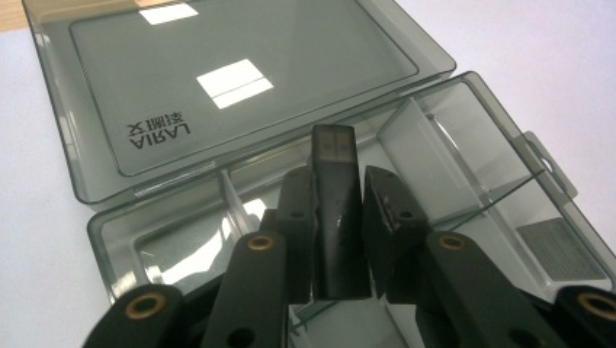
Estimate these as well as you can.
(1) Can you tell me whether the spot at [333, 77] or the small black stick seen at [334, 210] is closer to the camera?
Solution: The closer one is the small black stick seen at [334, 210].
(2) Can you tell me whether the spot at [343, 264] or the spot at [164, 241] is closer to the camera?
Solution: The closer one is the spot at [343, 264].
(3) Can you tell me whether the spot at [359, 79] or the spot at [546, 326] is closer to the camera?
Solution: The closer one is the spot at [546, 326].
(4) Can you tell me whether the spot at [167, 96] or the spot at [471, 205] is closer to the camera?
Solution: The closer one is the spot at [471, 205].
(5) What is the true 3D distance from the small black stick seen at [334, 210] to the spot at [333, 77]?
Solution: It comes to 5.0 inches.
